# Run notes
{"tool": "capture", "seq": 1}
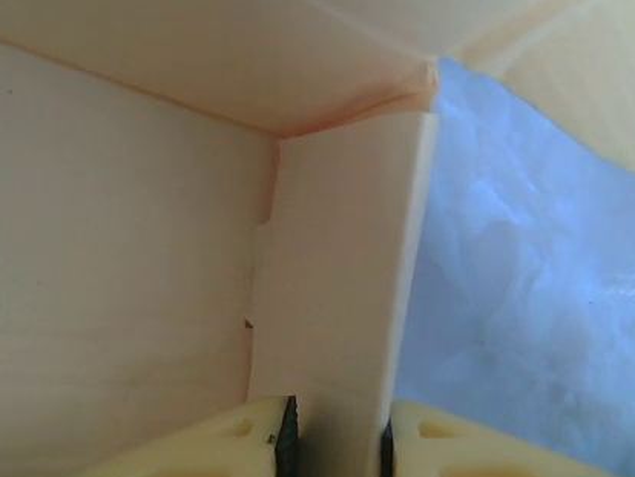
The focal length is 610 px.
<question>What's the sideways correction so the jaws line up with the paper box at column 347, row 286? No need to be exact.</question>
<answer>right by 2 millimetres</answer>
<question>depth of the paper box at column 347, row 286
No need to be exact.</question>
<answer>roughly 90 millimetres</answer>
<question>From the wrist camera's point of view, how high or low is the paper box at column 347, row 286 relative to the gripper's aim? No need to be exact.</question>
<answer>up by 21 millimetres</answer>
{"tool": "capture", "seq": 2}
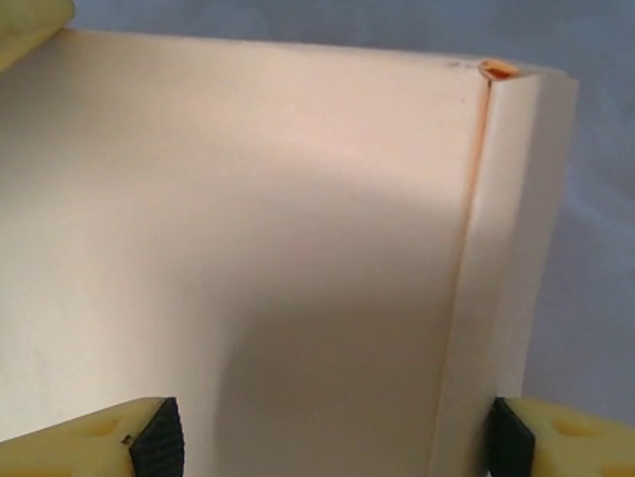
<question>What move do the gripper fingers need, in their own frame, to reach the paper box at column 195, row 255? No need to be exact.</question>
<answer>left by 23 millimetres, up by 20 millimetres, forward by 18 millimetres</answer>
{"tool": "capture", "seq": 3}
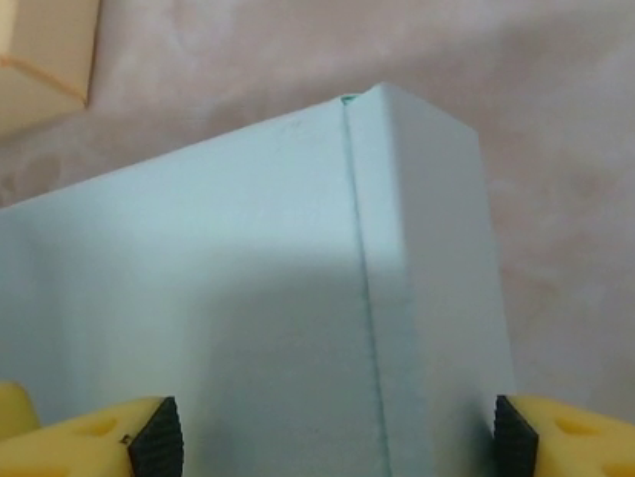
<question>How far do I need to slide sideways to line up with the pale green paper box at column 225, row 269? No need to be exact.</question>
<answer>left by 18 millimetres</answer>
